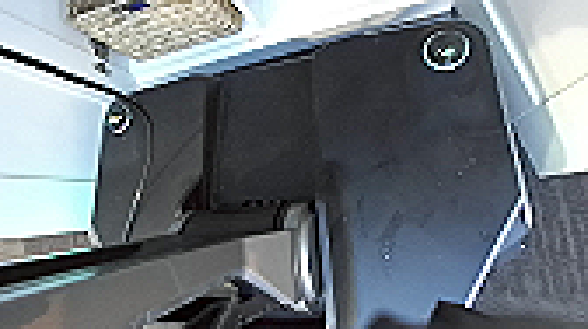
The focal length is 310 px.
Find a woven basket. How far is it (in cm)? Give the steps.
Pixel: (155, 22)
Edge pixels: (82, 31), (239, 31)
Apparent size = 239 - 82 = 157 px
True size ≈ 32.5 cm
Distance from the camera = focal length · true size / apparent size = 310 · 32.5 / 157 = 64.2 cm
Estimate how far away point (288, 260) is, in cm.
30.4
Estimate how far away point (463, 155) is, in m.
0.363
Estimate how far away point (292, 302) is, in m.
0.300
